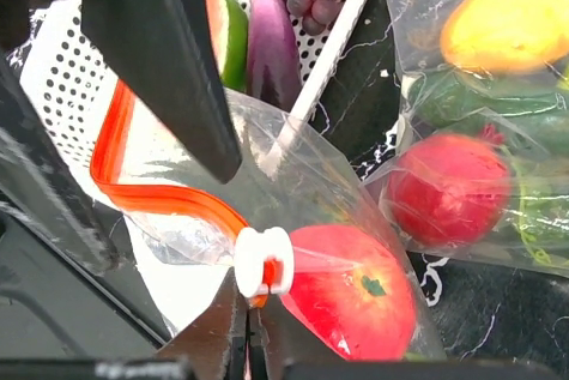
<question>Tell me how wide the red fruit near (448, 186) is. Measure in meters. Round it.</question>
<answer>0.07 meters</answer>
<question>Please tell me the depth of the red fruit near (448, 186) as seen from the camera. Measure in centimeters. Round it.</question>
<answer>27 centimeters</answer>
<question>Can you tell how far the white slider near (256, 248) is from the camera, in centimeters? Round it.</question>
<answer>12 centimeters</answer>
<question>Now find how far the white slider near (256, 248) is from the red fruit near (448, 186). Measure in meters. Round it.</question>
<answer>0.20 meters</answer>
